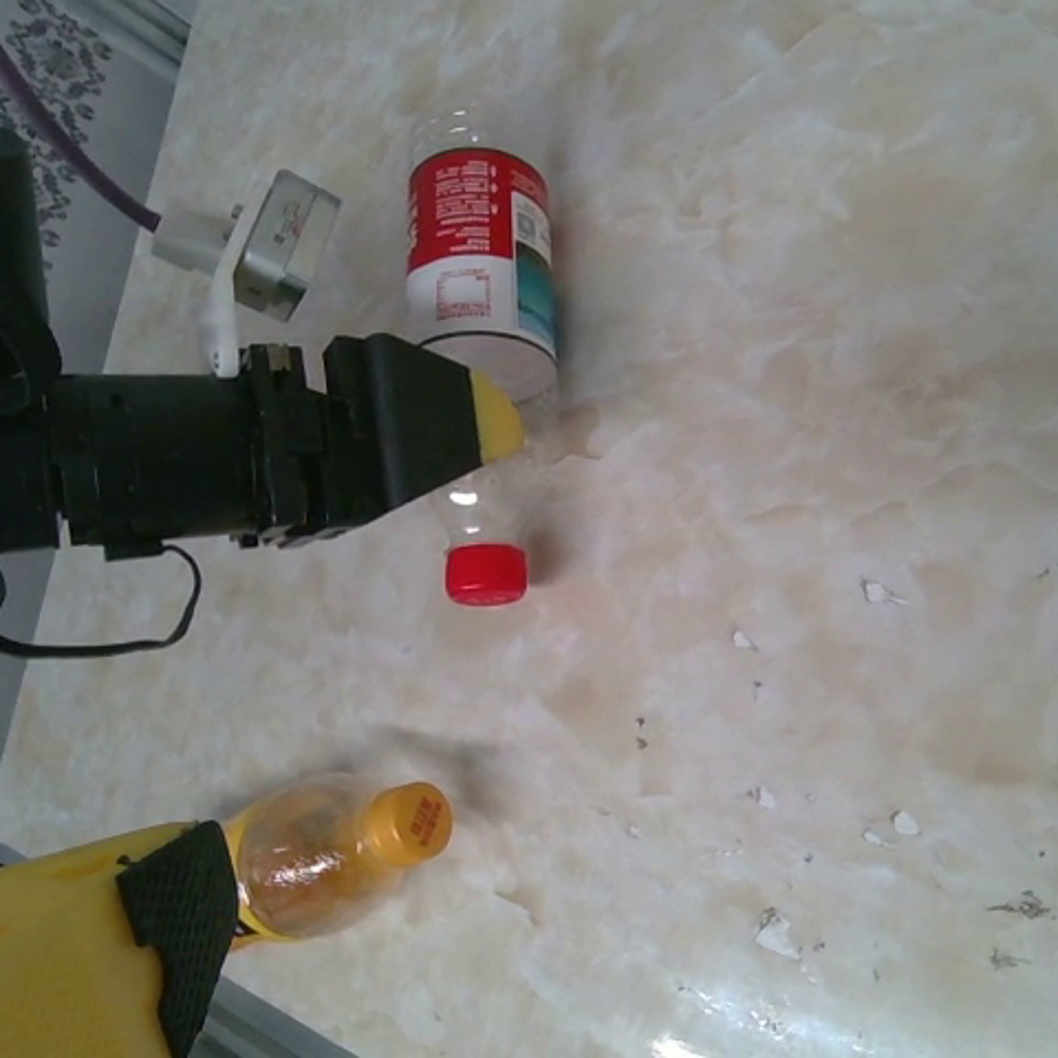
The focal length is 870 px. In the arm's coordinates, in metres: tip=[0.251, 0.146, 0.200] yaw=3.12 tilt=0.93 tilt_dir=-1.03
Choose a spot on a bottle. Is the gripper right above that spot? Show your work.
Bottle: at (327, 847)
Where the gripper would land: (1047, 826)
Gap right in the image ≈ -0.259 m
Gap up in the image ≈ -0.010 m
Image right, in the arm's axes = (cos(yaw), sin(yaw)) = (cos(3.12), sin(3.12)) = (-1.000, 0.022)
Image up, in the arm's axes = (-sin(yaw), cos(yaw)) = (-0.022, -1.000)
Move = gap right × image right + gap up × image up = -0.259 × (-1.000, 0.022) + (-0.010) × (-0.022, -1.000) = (0.259, 0.004) m
Target = tip + move = (0.251, 0.146) + (0.259, 0.004) = (0.510, 0.150) m
Distance to move = √(0.259² + 0.004²) = 0.259 m
Lined up (within 0.02 m)? 0.259 ≥ 0.02, so no
